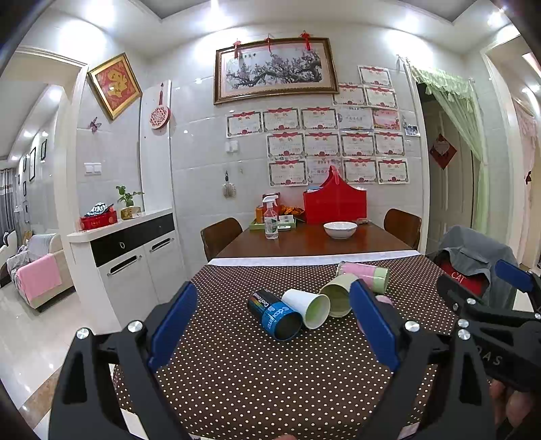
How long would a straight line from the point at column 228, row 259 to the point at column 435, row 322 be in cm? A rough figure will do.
73 centimeters
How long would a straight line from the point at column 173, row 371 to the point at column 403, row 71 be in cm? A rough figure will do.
222 centimeters
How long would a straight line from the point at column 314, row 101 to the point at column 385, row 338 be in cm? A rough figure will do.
163 centimeters
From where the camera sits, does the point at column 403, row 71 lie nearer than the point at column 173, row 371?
Nope
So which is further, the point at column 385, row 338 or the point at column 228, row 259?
The point at column 228, row 259
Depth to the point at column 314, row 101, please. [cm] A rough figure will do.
134 centimeters
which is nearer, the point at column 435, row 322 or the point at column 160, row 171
The point at column 435, row 322
